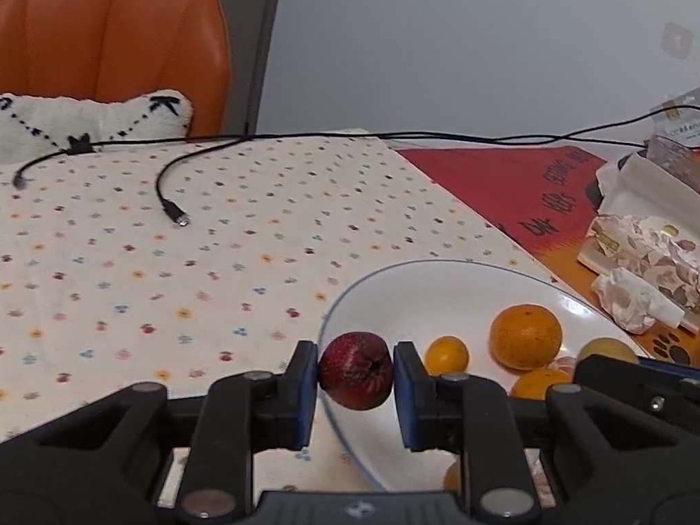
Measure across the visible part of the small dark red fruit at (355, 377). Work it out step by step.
Real size ≈ 2.3 cm
Edge pixels: (355, 331), (355, 411)
Apparent size = 411 - 331 = 80 px
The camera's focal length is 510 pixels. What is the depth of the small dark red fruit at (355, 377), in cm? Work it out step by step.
Distance = focal length * real size / apparent size = 510 * 2.3 / 80 = 14.7 cm
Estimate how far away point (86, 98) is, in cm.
75.3
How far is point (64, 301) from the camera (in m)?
0.262
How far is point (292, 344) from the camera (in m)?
0.282
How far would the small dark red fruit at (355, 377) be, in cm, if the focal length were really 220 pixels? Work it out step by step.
Distance = focal length * real size / apparent size = 220 * 2.3 / 80 = 6.3 cm
